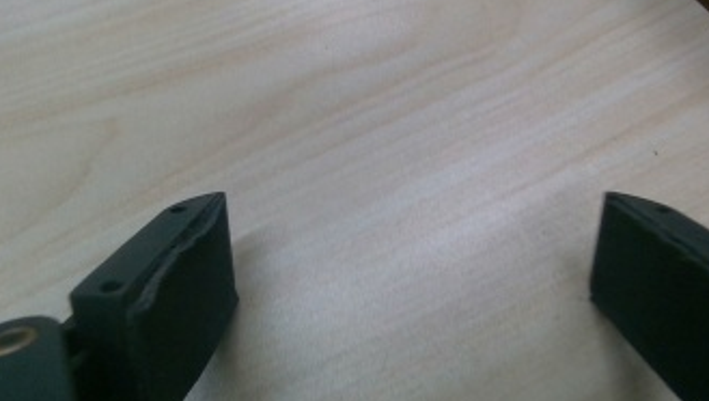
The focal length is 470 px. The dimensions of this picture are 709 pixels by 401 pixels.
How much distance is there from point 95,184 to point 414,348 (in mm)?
87

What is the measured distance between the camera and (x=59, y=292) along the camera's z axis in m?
0.107

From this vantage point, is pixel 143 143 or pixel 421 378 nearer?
pixel 421 378

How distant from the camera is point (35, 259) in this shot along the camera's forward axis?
0.363ft

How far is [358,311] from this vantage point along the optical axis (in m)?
0.104

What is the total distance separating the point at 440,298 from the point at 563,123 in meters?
0.058

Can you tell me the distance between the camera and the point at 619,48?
0.432 ft

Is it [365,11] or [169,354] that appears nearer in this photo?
[169,354]

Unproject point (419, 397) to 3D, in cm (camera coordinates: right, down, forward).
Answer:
(1.3, 4.0, 9.6)

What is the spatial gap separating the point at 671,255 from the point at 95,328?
0.082 m

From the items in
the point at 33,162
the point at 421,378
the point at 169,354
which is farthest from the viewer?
the point at 33,162

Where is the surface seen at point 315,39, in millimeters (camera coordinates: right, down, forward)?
(-11, -47, 136)

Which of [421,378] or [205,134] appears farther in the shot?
[205,134]

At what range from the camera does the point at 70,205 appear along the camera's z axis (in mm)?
116

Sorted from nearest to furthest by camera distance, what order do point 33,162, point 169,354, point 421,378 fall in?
point 169,354, point 421,378, point 33,162

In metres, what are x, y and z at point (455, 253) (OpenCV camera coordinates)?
(0.023, 0.012, 0.108)

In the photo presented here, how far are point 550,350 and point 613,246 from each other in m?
0.027

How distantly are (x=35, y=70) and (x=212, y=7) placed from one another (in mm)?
53

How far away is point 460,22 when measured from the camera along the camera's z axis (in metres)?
0.137

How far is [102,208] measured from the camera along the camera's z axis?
116 millimetres

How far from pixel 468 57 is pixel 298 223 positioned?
6.8cm

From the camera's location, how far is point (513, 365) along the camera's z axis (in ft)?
0.320

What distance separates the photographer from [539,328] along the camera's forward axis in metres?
0.101
